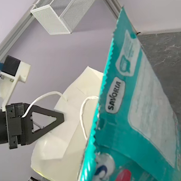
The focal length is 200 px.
Is pixel column 157, row 35 nearer than 100 cm to the camera or not? Return a boolean. -> True
which is deeper pixel column 79, row 54 or pixel column 118, row 87 -> Comparing pixel column 118, row 87 and pixel column 79, row 54, the more distant object is pixel column 79, row 54.
What depth does the camera see pixel column 45, row 111 at? A rough figure will do. -> The depth at pixel column 45, row 111 is 36 cm.
From where this photo was taken, how far away is pixel column 86, row 122? A rough figure will do. -> Relative to the camera, pixel column 86, row 122 sits at a depth of 37 cm.
Give the depth of pixel column 60, row 168 relative to the camera. A rough figure will do. -> From the lens, pixel column 60, row 168 is about 36 cm away.
